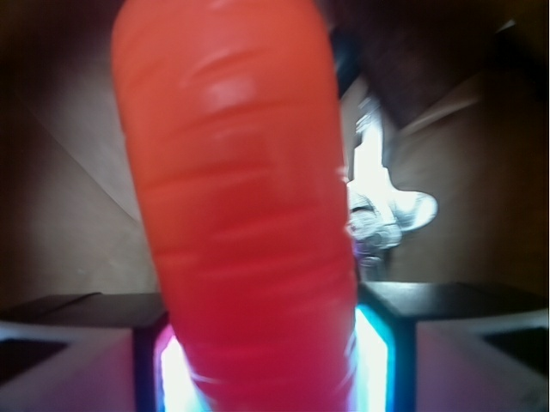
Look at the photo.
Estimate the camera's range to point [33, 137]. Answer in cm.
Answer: about 12.0 cm
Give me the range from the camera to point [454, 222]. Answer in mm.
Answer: about 124 mm
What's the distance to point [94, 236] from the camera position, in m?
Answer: about 0.128 m
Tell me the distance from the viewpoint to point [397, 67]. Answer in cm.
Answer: about 10.8 cm
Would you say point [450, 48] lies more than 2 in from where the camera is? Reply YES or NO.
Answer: YES
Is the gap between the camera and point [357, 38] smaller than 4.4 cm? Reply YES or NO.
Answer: NO
